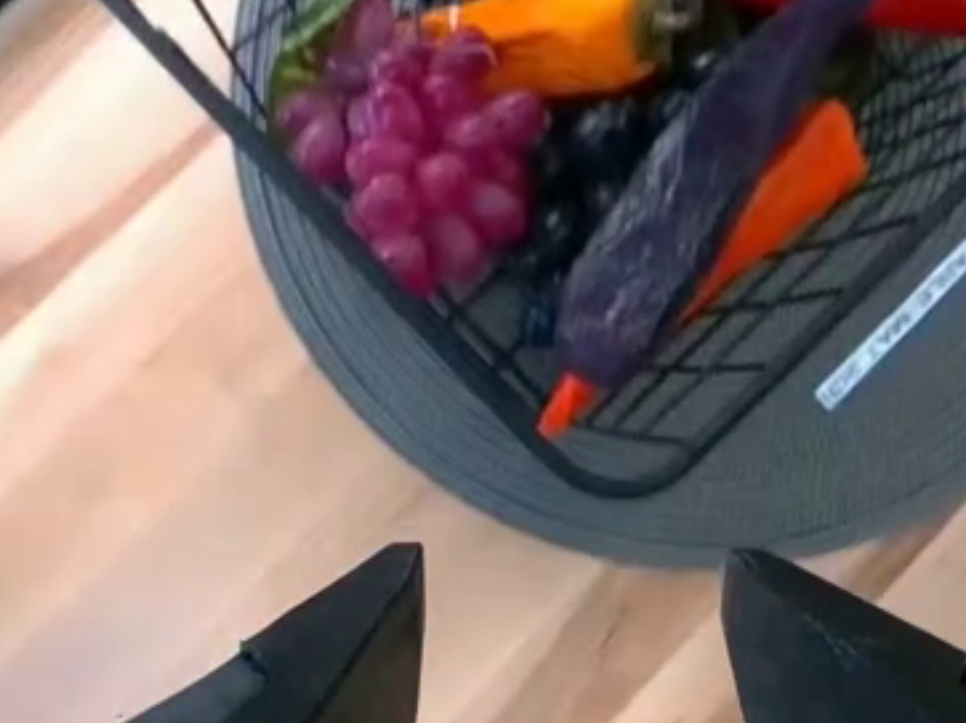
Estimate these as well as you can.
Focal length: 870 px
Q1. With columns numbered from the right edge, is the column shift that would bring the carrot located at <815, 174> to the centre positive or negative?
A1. positive

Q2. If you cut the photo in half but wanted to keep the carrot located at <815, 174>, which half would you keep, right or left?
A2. right

